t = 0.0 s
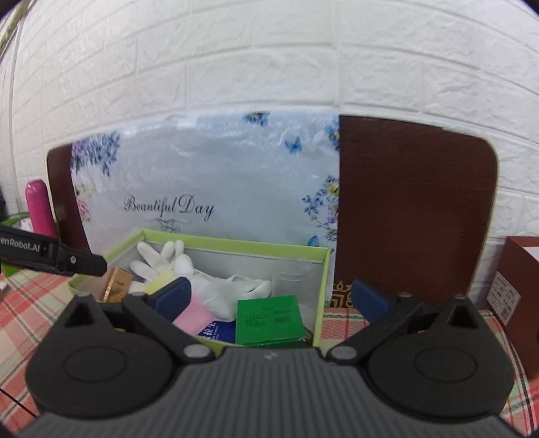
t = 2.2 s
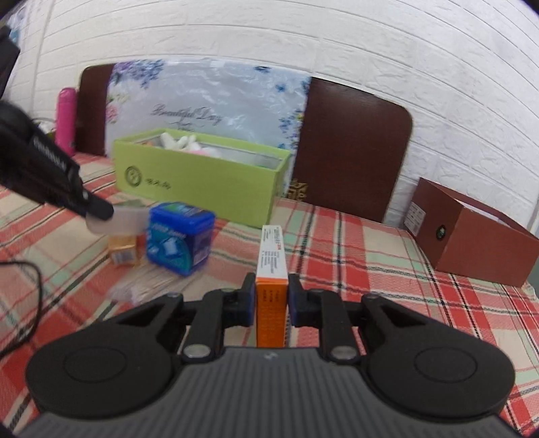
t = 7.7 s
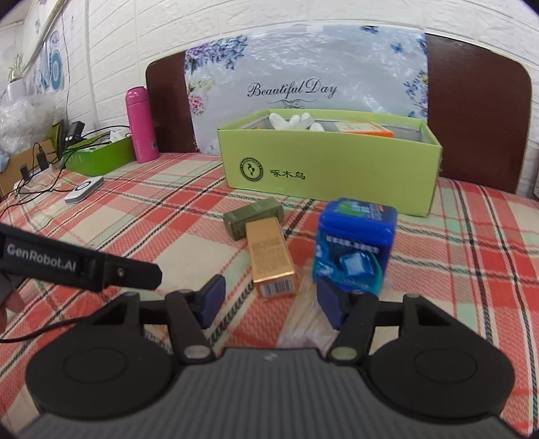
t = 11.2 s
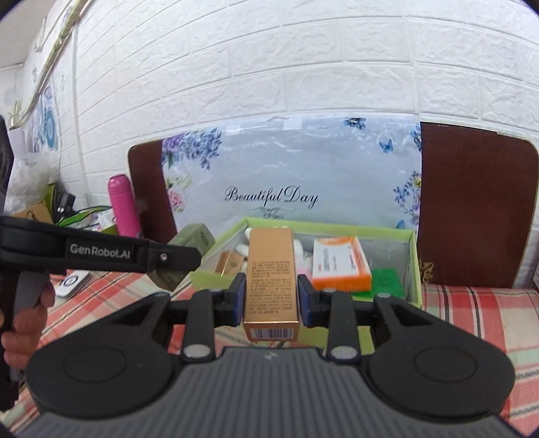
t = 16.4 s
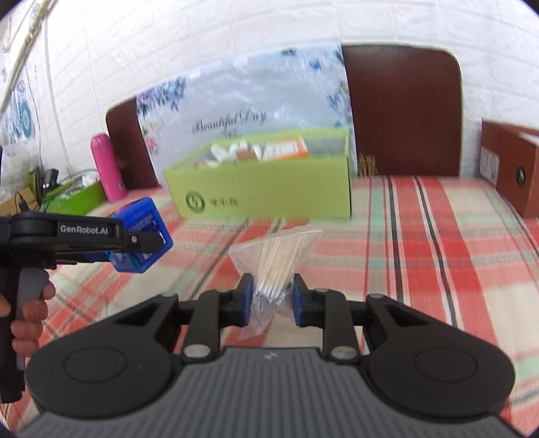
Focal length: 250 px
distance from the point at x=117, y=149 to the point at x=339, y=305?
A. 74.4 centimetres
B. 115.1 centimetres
A.

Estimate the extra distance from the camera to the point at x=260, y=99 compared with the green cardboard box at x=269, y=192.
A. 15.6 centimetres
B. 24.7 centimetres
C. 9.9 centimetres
C.

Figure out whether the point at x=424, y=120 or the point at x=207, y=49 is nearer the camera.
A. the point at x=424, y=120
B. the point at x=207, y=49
A.

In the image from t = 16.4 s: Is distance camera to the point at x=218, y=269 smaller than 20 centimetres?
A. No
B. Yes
A.

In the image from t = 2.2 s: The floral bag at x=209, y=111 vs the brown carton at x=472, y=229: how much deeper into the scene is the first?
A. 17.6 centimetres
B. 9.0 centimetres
A.

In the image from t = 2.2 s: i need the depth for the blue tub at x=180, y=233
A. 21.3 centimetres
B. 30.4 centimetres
A.

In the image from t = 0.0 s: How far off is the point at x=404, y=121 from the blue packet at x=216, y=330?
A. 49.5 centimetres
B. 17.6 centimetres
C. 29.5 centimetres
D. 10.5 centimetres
C.

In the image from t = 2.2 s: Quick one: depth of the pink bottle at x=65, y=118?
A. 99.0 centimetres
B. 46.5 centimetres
B.

